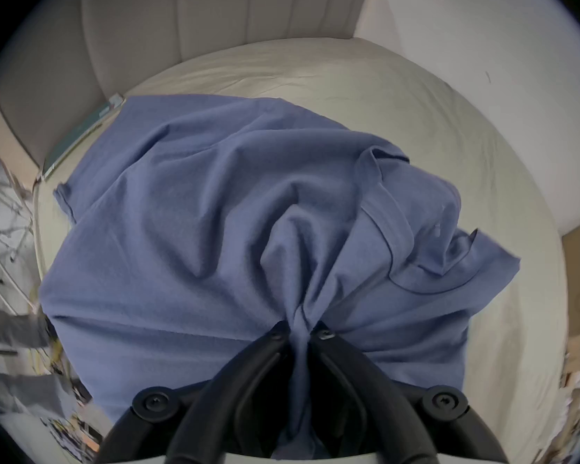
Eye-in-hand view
Could you estimate how far the spot at column 407, row 216 is from the camera? -> about 107mm
Could you estimate how far the spot at column 414, row 150 is from the camera? -> about 195mm
Could you estimate how far the spot at column 378, row 146 is from the camera? -> about 143mm
